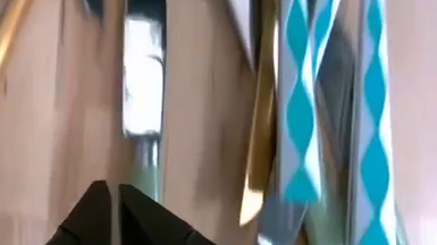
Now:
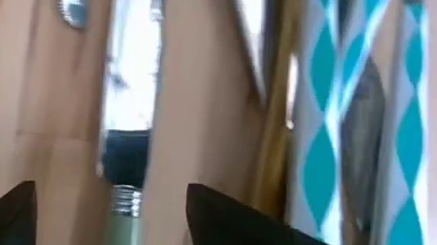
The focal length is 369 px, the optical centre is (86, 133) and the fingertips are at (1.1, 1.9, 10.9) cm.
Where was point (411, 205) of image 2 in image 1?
[378, 141]
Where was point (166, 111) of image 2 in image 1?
[175, 77]
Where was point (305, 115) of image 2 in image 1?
[287, 72]
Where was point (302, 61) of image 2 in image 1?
[282, 29]
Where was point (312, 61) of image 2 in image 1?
[288, 32]
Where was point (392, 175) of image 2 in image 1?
[361, 118]
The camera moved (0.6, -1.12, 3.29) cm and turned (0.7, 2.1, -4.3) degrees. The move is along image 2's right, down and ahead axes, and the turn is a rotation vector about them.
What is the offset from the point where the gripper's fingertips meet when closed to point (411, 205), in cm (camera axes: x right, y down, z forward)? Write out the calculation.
Match in image 1: (378, 141)
Lens distortion: small
Without the rotation = (378, 141) rotated by (-0.7, -2.1, 4.3) degrees = (355, 166)
Shift in x = 355 - 411 = -56 px
Pixels from centre = 355 - 86 = 269 px
Depth = (focal length * move right - pixels from centre * move ahead) / shift = (369 * 0.6 - 269 * 3.29) / (-56) = (221.4 - 885.01) / (-56) = -663.61 / (-56) = 11.9 cm
Right of the camera ~ 10.7 cm
Down from the camera ~ 2.4 cm
Offset = (right, down, depth) - fingertips = (10.7, 2.4, 11.9) - (1.1, 1.9, 10.9) = (9.6, 0.5, 1.0) cm
Between the fingers? no
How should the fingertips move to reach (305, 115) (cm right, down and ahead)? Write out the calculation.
Match in image 1: (287, 72)
Lens distortion: small
Without the rotation = (287, 72) rotated by (-0.7, -2.1, 4.3) degrees = (273, 92)
Shift in x = 273 - 305 = -32 px
Pixels from centre = 273 - 86 = 187 px
Depth = (focal length * move right - pixels from centre * move ahead) / shift = (369 * 0.6 - 187 * 3.29) / (-32) = (221.4 - 615.23) / (-32) = -393.83 / (-32) = 12.3 cm
Right of the camera = (x - centre x) * depth / focal length = (305 - 86) * 12.3 / 369 = 7.3 cm
Down from the camera = (y - centre y) * depth / focal length = (115 - 133) * 12.3 / 369 = -0.6 cm
Offset = (right, down, depth) - fingertips = (7.3, -0.6, 12.3) - (1.1, 1.9, 10.9) = (6.2, -2.5, 1.4) cm
Between the fingers? no
